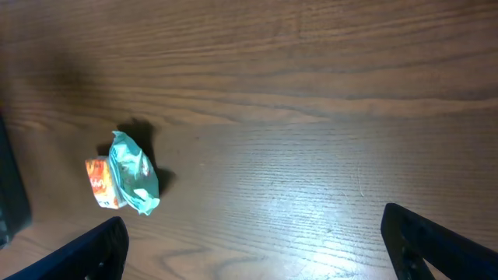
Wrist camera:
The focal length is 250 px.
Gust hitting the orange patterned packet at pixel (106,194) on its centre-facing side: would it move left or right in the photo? Left
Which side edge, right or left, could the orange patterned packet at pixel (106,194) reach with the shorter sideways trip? Left
